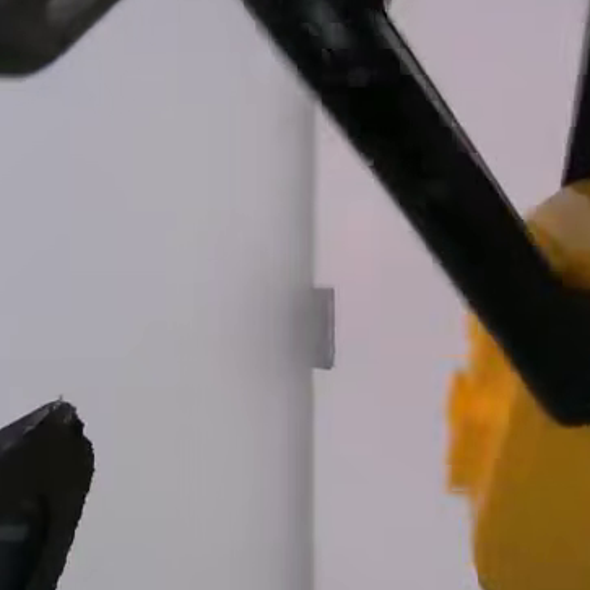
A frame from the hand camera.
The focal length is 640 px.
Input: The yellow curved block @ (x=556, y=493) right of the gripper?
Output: Yes
